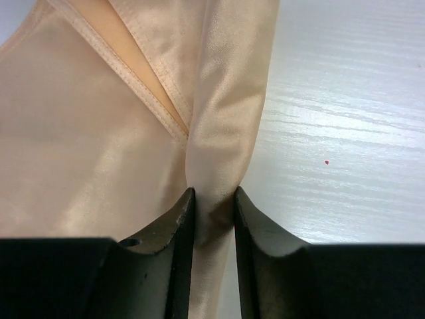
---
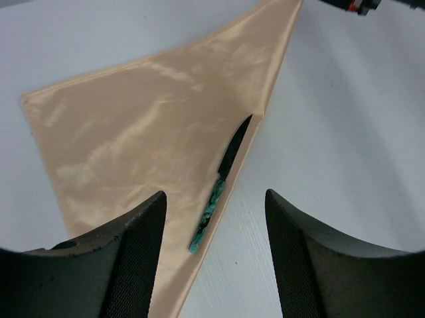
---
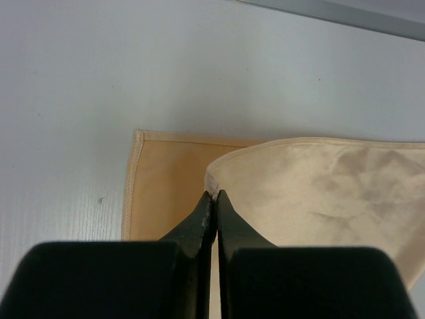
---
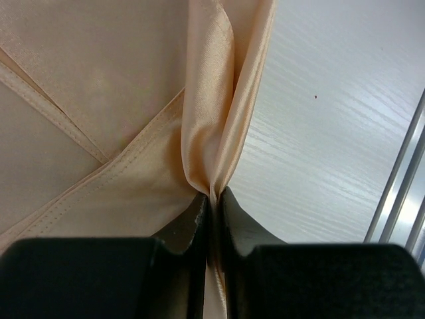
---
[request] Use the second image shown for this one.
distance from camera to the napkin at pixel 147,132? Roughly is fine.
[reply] about 40 cm
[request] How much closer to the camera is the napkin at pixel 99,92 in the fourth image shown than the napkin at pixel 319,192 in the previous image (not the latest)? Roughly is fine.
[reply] 15 cm
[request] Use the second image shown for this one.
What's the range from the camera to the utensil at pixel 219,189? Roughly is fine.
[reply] about 40 cm
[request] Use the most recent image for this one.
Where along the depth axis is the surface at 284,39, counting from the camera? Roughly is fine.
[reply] about 17 cm
